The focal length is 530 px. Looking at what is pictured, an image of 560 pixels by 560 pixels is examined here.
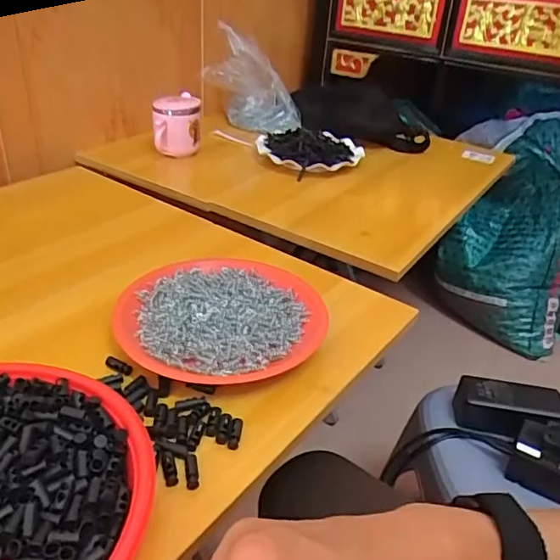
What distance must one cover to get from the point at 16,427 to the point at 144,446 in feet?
0.279

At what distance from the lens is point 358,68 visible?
1237mm

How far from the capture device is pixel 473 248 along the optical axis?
1.349 meters

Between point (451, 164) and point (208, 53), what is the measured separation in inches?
20.80

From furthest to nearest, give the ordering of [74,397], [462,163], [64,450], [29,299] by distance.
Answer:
1. [462,163]
2. [29,299]
3. [74,397]
4. [64,450]

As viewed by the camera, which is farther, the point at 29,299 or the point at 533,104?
the point at 533,104

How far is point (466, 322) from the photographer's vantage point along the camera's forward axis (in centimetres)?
134.4

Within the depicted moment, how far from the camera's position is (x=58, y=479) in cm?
33.5

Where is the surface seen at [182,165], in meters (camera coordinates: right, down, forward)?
(-0.177, -0.209, 0.967)

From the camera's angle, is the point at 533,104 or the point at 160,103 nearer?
the point at 160,103

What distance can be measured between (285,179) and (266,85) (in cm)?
29.2

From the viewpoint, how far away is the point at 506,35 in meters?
1.089

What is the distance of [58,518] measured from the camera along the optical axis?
1.045 ft

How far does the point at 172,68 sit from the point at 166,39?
0.059 m

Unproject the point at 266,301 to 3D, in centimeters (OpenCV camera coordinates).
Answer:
(-1.4, 2.2, 53.1)

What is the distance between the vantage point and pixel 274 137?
3.092 ft

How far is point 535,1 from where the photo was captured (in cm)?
102.2

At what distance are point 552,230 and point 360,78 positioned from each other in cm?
59.9

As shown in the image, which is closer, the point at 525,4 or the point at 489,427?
the point at 489,427

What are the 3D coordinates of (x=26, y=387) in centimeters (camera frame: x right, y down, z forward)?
(-19.0, 8.1, 39.8)

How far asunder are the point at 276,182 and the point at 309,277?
0.307m

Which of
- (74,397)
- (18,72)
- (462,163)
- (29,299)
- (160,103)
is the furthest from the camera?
(462,163)

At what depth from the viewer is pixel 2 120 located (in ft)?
2.564
